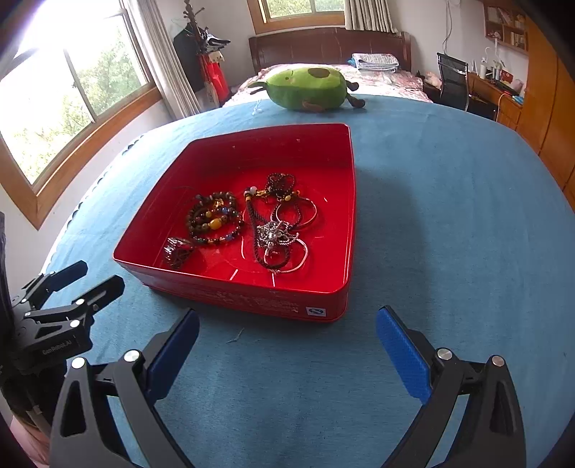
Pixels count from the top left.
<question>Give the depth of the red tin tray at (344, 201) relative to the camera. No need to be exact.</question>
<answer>about 26 centimeters</answer>
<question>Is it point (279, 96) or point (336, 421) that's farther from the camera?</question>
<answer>point (279, 96)</answer>
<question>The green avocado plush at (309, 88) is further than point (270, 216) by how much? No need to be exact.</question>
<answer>about 11 centimeters</answer>
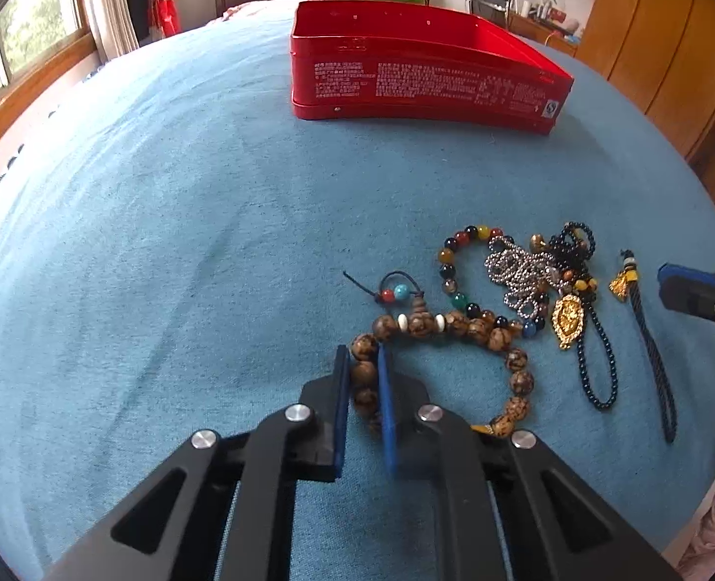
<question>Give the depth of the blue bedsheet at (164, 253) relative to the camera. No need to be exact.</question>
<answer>about 14 centimeters</answer>
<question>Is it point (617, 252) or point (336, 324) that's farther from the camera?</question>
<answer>point (617, 252)</answer>
